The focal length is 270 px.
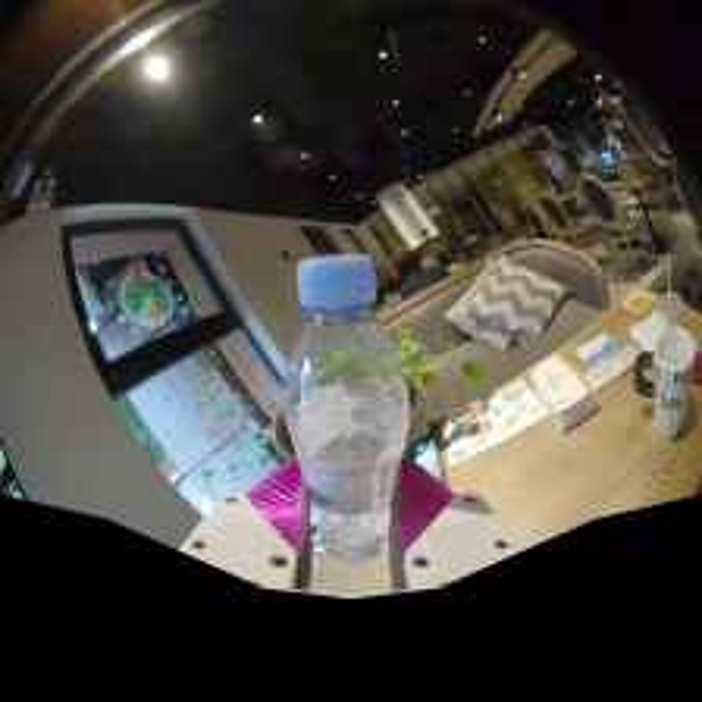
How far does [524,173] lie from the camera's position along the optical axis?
14.022 feet

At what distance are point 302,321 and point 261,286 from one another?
498mm

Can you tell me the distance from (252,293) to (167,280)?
684mm

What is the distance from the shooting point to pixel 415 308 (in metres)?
1.47

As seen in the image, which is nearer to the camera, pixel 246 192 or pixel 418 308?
pixel 418 308

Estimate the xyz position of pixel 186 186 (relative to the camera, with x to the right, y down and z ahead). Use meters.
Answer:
(-1.332, -1.307, 1.579)

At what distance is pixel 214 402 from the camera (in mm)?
1327

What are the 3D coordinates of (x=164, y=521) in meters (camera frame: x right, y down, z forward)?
(-0.632, 0.579, 0.597)

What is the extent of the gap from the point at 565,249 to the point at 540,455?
3.670 feet

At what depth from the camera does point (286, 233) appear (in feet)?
10.01

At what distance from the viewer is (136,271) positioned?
3.756 ft

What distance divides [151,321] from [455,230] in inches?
221.61

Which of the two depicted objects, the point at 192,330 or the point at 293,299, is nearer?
the point at 192,330

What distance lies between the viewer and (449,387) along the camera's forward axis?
114.1 centimetres

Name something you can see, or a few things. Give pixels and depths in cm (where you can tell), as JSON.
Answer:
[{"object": "pale blue cap", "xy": [336, 280]}, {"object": "small white container", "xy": [675, 383]}, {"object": "bottle", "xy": [346, 408]}, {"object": "cushion", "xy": [502, 302], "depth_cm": 109.4}]

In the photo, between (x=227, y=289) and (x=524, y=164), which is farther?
(x=524, y=164)

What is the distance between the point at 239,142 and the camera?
187.2cm

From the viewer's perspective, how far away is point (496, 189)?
15.420 feet
